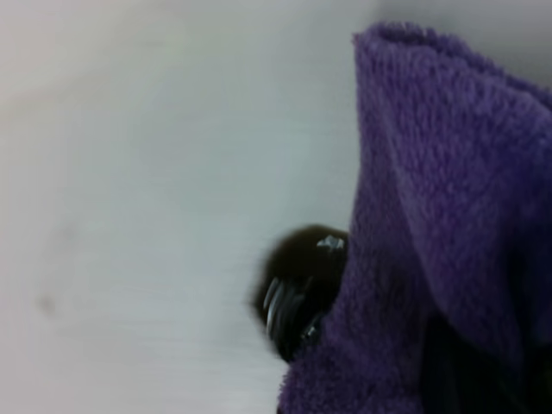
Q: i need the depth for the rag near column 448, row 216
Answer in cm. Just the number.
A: 10.6
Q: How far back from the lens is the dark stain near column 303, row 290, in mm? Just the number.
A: 132
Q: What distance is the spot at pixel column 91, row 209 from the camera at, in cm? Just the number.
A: 13.8
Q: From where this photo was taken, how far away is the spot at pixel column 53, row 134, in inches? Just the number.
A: 5.3
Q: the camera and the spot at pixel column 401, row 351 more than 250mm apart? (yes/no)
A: no
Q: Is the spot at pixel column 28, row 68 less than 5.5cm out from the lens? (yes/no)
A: no
